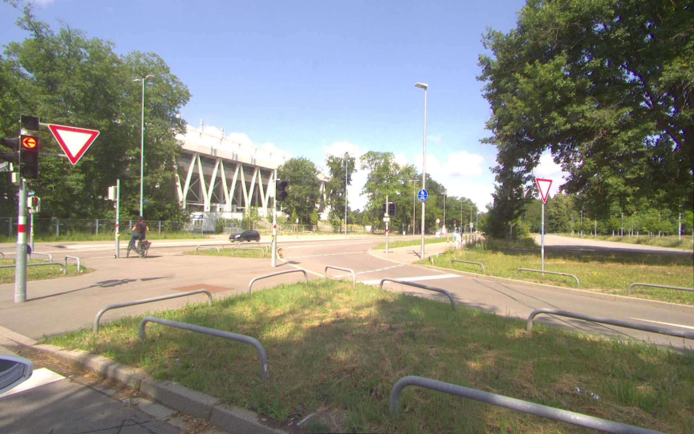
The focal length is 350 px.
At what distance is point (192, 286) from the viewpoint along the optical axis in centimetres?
863

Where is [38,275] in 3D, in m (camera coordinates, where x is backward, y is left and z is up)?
(-9.64, 8.41, -1.36)

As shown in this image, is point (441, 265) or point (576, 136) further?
point (576, 136)

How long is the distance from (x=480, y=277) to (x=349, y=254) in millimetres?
10958

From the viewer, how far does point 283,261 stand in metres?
15.7

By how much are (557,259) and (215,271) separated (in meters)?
16.0

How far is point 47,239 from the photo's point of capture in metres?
31.9

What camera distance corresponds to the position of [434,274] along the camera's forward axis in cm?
1243

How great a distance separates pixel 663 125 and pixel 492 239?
16641 millimetres

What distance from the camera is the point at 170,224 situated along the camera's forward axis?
46.9m

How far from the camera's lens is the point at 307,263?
14773mm

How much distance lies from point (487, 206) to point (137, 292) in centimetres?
3404

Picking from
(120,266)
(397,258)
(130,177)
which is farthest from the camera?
(130,177)

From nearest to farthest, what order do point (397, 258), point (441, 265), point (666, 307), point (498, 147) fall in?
point (666, 307), point (441, 265), point (498, 147), point (397, 258)

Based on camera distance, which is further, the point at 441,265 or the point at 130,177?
the point at 130,177

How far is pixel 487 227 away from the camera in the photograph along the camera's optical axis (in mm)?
36018

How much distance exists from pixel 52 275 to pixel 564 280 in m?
14.4

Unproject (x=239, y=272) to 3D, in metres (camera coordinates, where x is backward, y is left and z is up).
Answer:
(-11.23, 3.41, -1.49)

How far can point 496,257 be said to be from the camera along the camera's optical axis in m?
18.5

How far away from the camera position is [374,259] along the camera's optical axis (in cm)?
1835

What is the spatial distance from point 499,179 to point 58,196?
4219 cm

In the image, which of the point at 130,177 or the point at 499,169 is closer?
the point at 499,169

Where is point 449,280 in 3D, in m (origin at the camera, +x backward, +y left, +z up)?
(-11.00, -3.18, -1.70)
